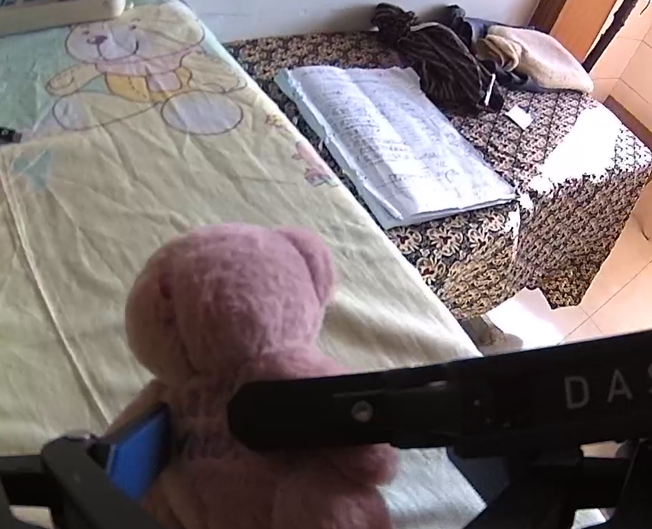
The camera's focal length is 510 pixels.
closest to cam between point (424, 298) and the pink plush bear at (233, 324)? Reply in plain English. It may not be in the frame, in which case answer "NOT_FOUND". Of the two, point (424, 298) and the pink plush bear at (233, 324), the one nearest the camera is the pink plush bear at (233, 324).
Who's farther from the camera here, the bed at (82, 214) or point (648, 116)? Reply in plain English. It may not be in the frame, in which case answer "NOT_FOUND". Between point (648, 116) and the bed at (82, 214), the one that lies farther from the camera is point (648, 116).
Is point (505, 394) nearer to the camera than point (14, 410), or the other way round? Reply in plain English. Between point (14, 410) and point (505, 394), the lens is nearest to point (505, 394).
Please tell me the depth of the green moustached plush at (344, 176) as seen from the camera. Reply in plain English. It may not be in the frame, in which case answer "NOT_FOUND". NOT_FOUND
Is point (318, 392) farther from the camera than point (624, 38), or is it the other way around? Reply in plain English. From the camera's viewpoint, the farther of point (318, 392) and point (624, 38) is point (624, 38).
